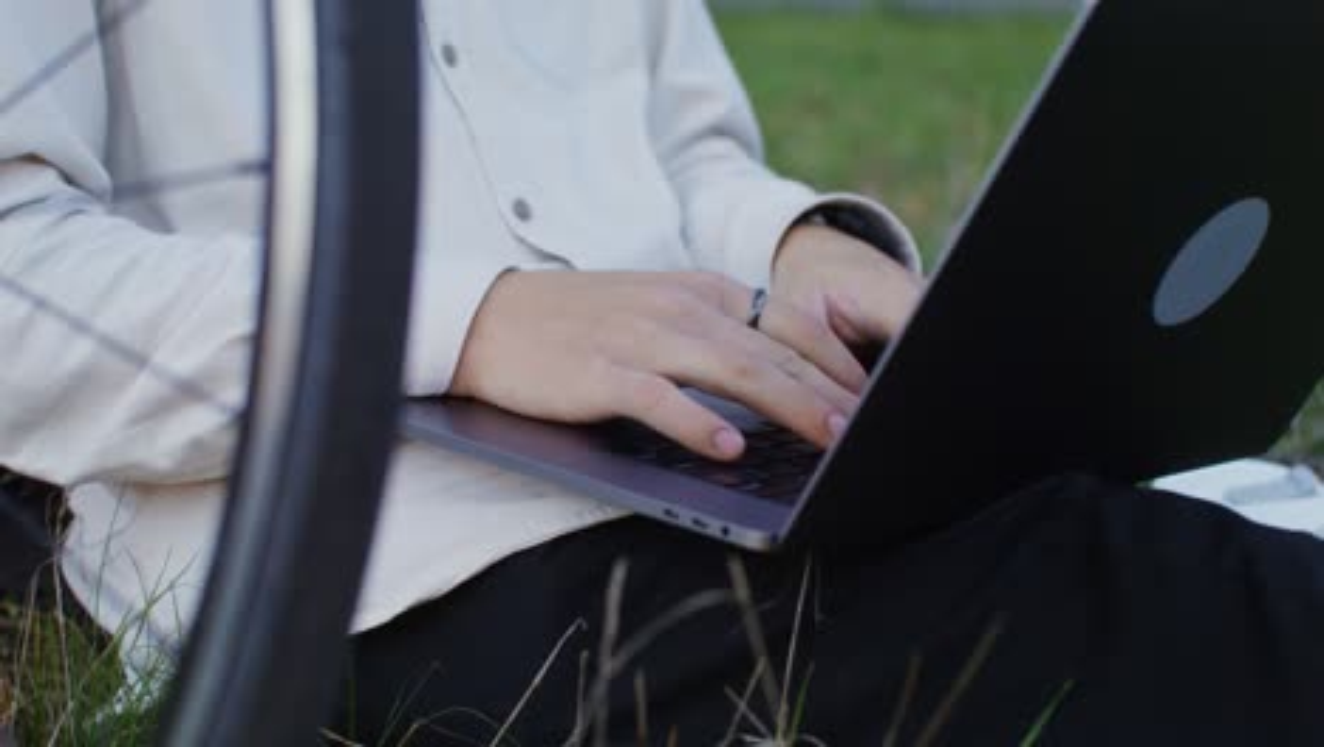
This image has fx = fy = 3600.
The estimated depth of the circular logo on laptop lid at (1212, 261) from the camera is 4.3ft.
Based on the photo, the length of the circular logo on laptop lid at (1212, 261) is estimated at 0.2ft.
